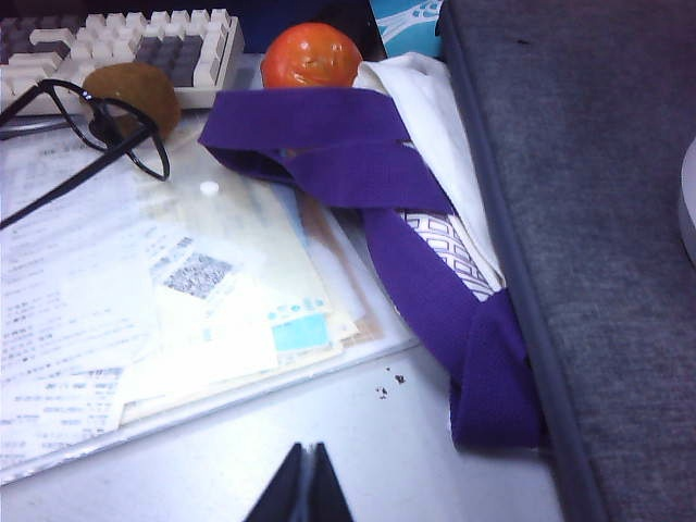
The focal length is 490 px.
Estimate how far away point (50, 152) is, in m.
0.389
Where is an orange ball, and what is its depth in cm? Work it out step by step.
Location: (312, 56)
Edges: (264, 55), (361, 53)
Size in the image = sqrt((361 - 264)**2 + (55 - 53)**2) = 97 px
Actual size ~ 7.4 cm
Depth = focal length * actual size / size in the image = 490 * 7.4 / 97 = 37.4 cm
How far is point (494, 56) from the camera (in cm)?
30.3
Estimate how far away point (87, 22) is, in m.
0.480
